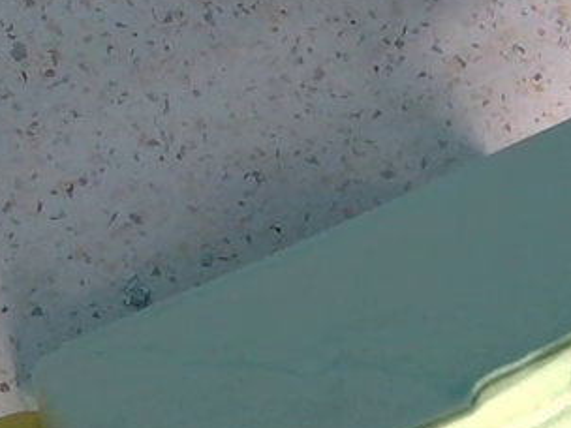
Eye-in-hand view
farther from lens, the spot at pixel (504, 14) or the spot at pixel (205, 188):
The spot at pixel (504, 14)
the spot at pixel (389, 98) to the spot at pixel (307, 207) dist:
4 cm
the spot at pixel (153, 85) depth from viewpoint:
20 cm
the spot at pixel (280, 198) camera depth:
21 cm
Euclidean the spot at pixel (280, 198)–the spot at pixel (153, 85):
5 cm
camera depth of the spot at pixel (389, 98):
22 cm
